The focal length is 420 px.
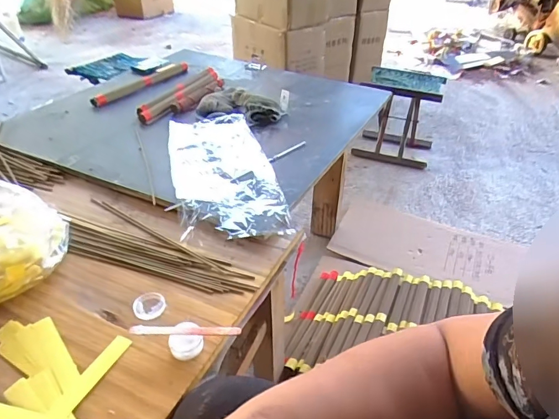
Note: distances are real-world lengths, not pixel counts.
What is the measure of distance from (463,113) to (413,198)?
82.0 centimetres

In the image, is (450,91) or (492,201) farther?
(450,91)

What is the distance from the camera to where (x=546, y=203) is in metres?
1.421

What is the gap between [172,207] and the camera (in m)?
0.668

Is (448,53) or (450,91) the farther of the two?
(448,53)

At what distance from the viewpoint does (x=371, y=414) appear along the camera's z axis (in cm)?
26.1

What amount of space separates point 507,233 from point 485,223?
2.81 inches

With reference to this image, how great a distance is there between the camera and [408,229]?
1286mm

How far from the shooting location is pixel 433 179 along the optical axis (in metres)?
1.550

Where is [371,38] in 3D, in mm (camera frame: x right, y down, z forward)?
(488, -903, 2196)

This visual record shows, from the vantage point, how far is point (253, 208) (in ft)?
2.190

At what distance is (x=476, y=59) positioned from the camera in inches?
100.98

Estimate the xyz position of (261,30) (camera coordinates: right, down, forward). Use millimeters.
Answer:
(-79, -815, 1912)

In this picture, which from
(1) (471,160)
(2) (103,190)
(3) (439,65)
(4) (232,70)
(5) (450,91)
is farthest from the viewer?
(3) (439,65)

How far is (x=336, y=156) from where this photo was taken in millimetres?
816

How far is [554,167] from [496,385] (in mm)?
1701

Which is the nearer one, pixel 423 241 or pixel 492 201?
pixel 423 241

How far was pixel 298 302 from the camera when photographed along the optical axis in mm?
1083

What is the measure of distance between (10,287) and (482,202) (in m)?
1.371

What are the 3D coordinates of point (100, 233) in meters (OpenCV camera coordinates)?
(-0.272, 0.037, 0.651)

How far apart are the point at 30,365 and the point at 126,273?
155mm

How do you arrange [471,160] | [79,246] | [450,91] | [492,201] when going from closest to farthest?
[79,246], [492,201], [471,160], [450,91]

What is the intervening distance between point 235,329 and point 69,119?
2.413ft
